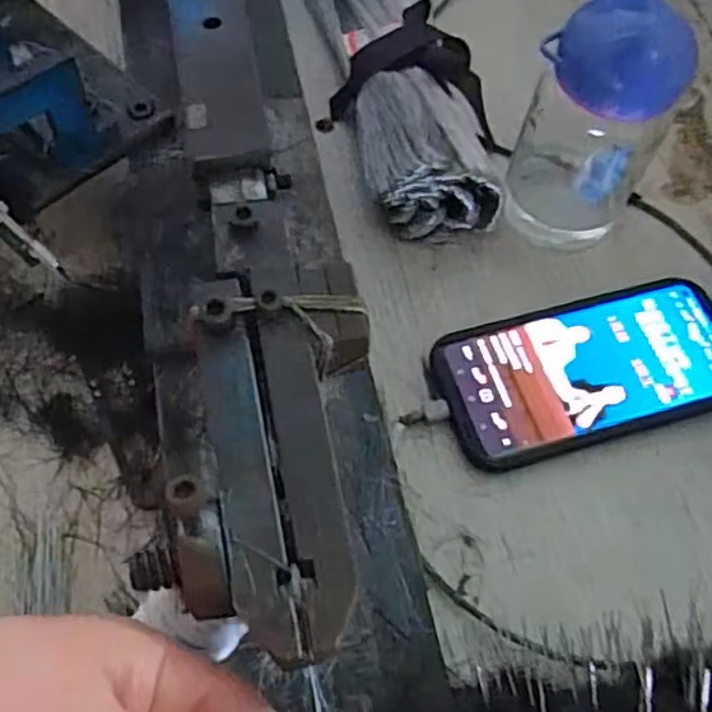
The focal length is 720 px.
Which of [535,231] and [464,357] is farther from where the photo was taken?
[535,231]

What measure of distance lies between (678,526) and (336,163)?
0.939 ft

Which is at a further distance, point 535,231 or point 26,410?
point 535,231

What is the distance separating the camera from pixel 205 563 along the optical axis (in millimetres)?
186

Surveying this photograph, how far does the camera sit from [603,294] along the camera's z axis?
0.405 meters

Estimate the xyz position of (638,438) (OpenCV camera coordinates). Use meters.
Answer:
(0.146, 0.043, 0.370)

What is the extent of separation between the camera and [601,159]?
0.417m

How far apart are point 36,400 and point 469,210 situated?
0.257 metres

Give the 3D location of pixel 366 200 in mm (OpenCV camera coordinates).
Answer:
(6, -90, 415)

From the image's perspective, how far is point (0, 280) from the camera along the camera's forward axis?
405 mm

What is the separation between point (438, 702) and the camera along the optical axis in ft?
0.908

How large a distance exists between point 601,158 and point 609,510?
0.659ft

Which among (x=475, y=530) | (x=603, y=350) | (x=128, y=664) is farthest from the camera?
(x=603, y=350)

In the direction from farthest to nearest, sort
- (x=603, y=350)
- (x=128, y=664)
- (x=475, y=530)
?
(x=603, y=350), (x=475, y=530), (x=128, y=664)

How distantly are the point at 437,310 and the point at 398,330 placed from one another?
0.091ft

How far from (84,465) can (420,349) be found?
0.184 metres

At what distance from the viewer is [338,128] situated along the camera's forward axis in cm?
46.8

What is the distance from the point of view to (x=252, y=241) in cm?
24.0

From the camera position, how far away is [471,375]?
1.252 feet

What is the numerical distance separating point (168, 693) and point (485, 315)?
0.918ft

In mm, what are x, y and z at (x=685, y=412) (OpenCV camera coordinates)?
(173, 29, 376)

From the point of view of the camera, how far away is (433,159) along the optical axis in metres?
0.384

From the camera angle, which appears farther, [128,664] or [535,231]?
[535,231]
